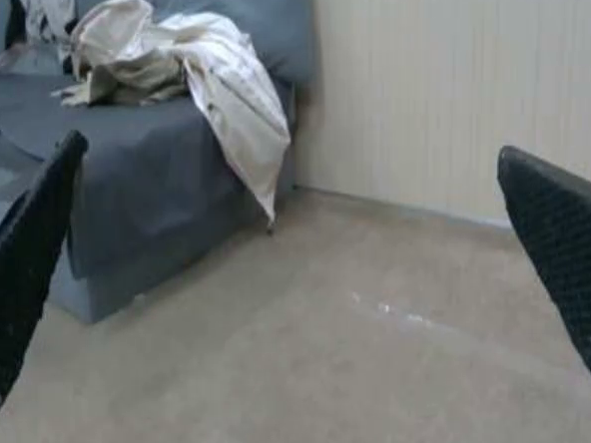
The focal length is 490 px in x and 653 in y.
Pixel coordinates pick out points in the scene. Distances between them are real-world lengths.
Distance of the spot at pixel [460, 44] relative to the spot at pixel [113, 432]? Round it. 99 cm
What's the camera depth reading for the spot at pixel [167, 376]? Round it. 85 cm
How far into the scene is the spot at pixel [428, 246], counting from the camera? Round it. 120 cm
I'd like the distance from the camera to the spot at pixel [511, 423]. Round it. 74 cm
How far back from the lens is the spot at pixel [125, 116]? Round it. 107 cm
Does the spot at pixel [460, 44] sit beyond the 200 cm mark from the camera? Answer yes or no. no
